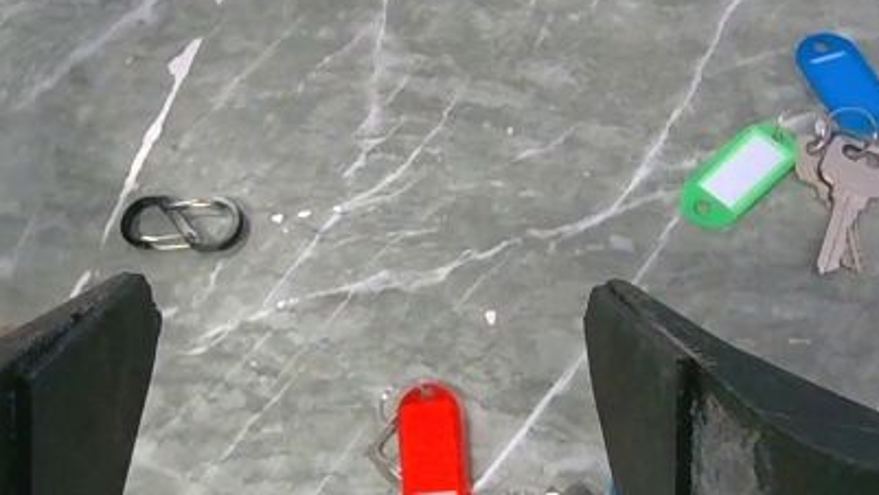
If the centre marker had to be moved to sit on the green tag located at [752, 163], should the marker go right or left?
right
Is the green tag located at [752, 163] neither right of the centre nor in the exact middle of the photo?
no
